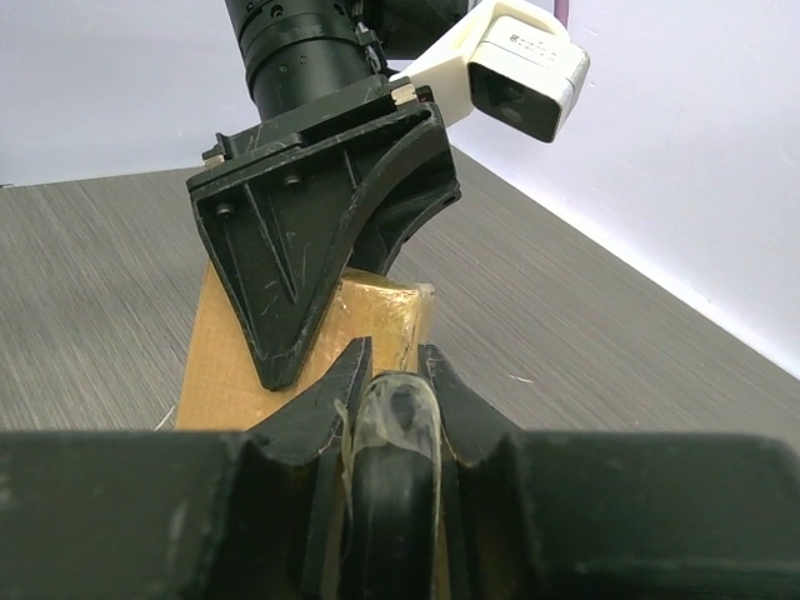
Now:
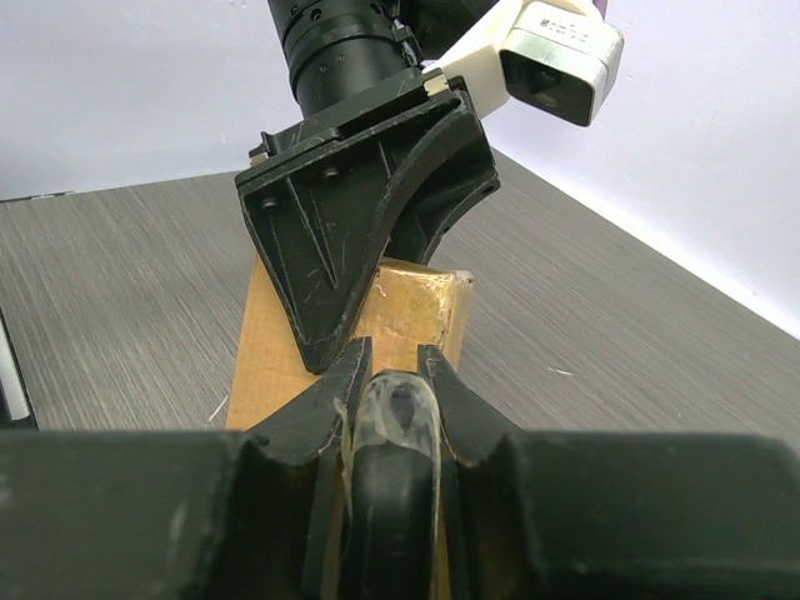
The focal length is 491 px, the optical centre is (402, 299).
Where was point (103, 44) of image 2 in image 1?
[44, 27]
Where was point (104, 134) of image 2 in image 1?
[47, 124]
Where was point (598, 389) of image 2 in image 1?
[558, 396]
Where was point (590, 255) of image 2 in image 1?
[553, 260]
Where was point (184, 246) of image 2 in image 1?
[133, 246]
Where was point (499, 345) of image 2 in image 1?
[460, 352]
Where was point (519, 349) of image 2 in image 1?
[480, 356]
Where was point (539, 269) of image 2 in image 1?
[502, 274]
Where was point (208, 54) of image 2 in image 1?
[162, 43]
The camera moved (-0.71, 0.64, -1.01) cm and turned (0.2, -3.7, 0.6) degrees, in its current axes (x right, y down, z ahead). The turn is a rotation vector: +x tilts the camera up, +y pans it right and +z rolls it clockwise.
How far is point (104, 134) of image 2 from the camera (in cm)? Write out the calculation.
In image 1: (47, 124)
Lens distortion: small
Without the rotation = (47, 124) rotated by (-0.2, 3.7, -0.6) degrees = (92, 137)
Disparity in x = 92 - 104 = -12 px
Pixels from centre = 92 - 402 = -310 px
Depth = (focal length * move right - pixels from centre * move ahead) / disparity = (491 * (-0.71) - (-310) * (-1.01)) / (-12) = (-348.61 - 313.1) / (-12) = -661.71 / (-12) = 55.1 cm
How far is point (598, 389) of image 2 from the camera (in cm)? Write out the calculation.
In image 1: (558, 396)
Lens distortion: small
Without the rotation = (558, 396) rotated by (-0.2, 3.7, -0.6) degrees = (595, 398)
Disparity in y = 398 - 389 = 9 px, too small to triangulate
Depth ≈ 44.3 cm
